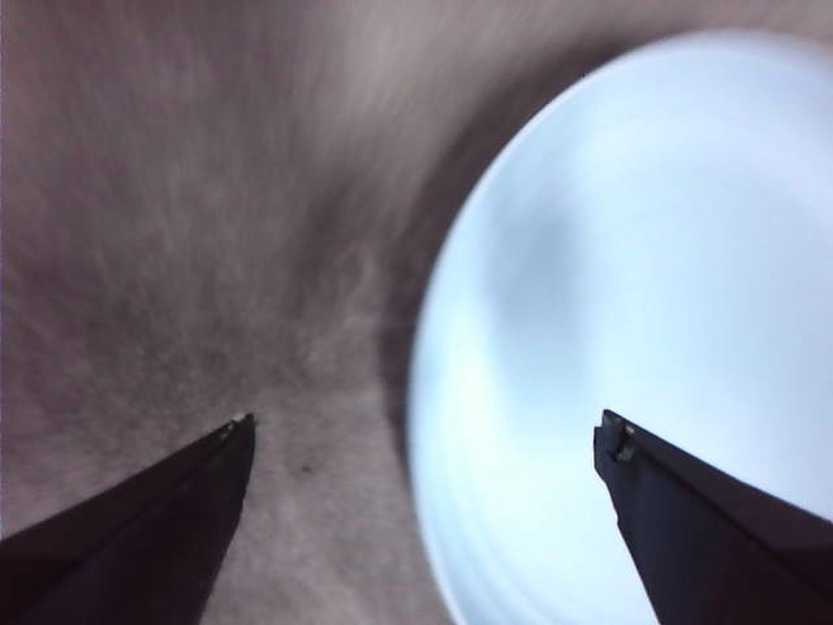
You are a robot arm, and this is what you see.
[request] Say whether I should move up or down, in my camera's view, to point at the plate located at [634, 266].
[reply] up
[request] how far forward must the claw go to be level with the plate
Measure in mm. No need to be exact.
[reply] 54
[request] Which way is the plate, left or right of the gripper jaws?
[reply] right
